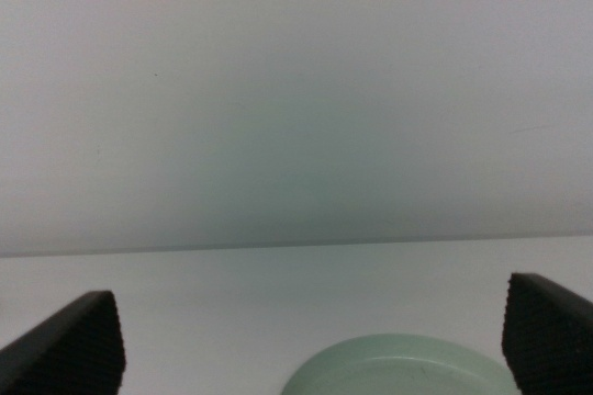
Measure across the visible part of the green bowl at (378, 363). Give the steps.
Actual size ≈ 15.7 cm
Edges: (303, 364), (500, 364)
Size in pixels = 500 − 303 = 197 px
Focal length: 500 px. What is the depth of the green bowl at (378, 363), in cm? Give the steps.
Depth = focal length × actual size / size in pixels = 500 × 15.7 / 197 = 39.8 cm
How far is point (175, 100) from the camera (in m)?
0.61
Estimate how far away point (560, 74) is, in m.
0.61
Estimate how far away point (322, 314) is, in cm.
48.3
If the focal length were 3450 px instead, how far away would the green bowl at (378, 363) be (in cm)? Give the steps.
Depth = focal length × actual size / size in pixels = 3450 × 15.7 / 197 = 274.9 cm
